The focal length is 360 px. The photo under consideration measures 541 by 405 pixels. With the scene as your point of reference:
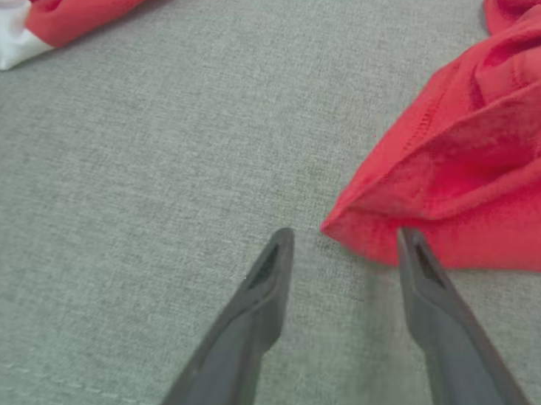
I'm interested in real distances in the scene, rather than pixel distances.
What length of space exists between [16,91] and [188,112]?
3.08 inches

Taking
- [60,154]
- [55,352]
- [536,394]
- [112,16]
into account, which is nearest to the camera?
[536,394]

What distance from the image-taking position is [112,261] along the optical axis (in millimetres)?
137

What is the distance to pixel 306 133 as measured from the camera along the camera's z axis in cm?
15.5

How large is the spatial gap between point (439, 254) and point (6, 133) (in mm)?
181

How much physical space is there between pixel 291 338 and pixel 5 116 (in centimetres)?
15.3

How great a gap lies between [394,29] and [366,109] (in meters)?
0.068

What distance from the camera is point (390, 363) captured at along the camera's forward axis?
0.109 m

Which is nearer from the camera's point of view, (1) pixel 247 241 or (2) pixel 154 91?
(1) pixel 247 241

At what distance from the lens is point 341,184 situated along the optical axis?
0.142 meters

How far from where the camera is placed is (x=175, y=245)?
0.451 feet

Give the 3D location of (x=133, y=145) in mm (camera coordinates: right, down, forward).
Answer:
(-54, -23, 159)

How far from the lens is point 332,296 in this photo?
0.400 feet

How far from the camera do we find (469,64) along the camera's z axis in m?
0.138

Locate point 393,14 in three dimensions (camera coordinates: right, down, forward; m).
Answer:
(0.071, -0.109, 0.204)

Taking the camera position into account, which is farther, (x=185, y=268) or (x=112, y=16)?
(x=112, y=16)

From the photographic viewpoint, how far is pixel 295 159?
5.88 inches

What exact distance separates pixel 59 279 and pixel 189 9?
0.153 meters

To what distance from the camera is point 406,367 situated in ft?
0.355

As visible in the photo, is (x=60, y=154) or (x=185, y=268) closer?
(x=185, y=268)

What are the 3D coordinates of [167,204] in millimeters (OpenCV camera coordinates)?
(-38, 1, 145)

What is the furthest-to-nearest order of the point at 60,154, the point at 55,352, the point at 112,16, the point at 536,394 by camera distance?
the point at 112,16
the point at 60,154
the point at 55,352
the point at 536,394

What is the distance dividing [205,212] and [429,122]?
0.306 feet
